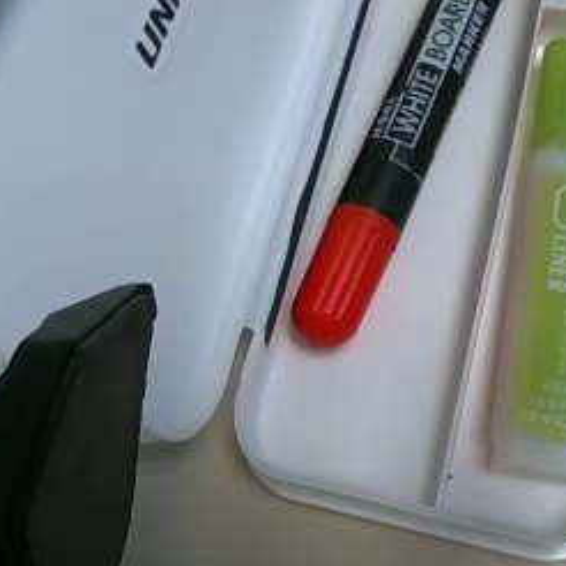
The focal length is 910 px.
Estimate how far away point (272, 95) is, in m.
0.220
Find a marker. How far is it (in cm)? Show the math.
Location: (366, 226)
Endpoints: (375, 123), (437, 149)
Apparent span = √((437 − 375)² + (149 − 123)²) = 67 px
Actual span ≈ 1.6 cm
Depth = focal length × actual span / apparent span = 910 × 1.6 / 67 = 21.7 cm
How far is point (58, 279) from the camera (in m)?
0.166
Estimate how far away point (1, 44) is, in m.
0.154
